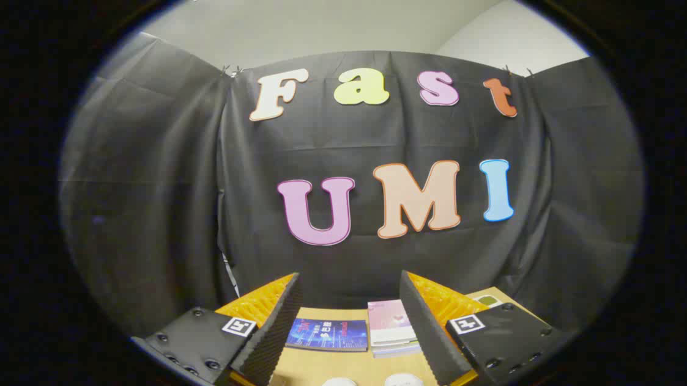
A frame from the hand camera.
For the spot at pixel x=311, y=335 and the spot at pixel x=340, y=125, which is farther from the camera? the spot at pixel x=340, y=125
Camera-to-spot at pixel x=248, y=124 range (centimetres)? 82.0 centimetres
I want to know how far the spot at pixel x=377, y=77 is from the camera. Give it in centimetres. 74.9 centimetres
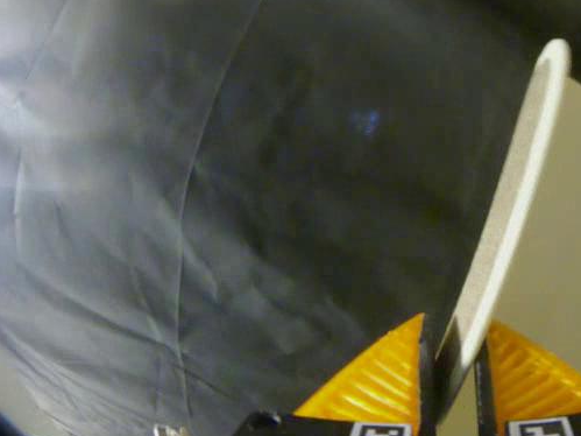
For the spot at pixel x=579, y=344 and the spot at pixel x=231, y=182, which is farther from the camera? the spot at pixel x=231, y=182
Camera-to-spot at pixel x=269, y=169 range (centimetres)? 47.6 centimetres
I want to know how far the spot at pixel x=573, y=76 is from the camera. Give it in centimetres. 37.2 centimetres
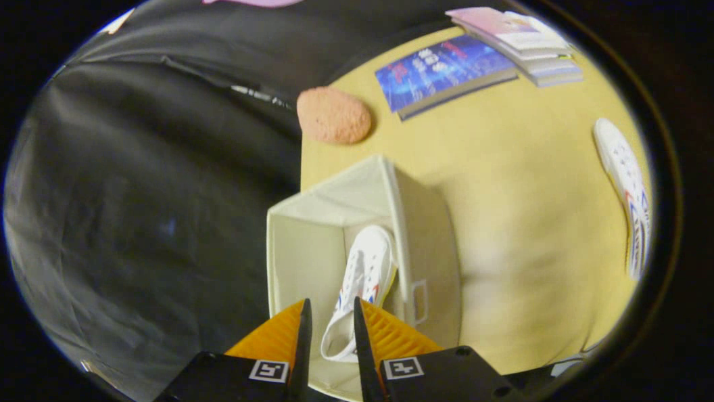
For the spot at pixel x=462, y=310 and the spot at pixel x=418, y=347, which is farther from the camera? the spot at pixel x=462, y=310
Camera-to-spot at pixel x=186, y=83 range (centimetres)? 44.0 centimetres
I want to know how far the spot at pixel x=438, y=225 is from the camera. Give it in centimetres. 23.3 centimetres
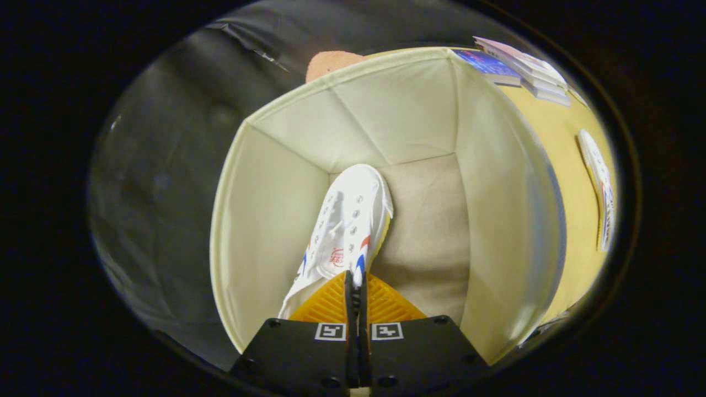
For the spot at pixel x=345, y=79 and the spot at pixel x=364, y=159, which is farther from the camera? the spot at pixel x=364, y=159
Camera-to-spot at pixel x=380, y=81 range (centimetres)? 9.6 centimetres
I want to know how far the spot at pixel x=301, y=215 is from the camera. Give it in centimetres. 19.9 centimetres
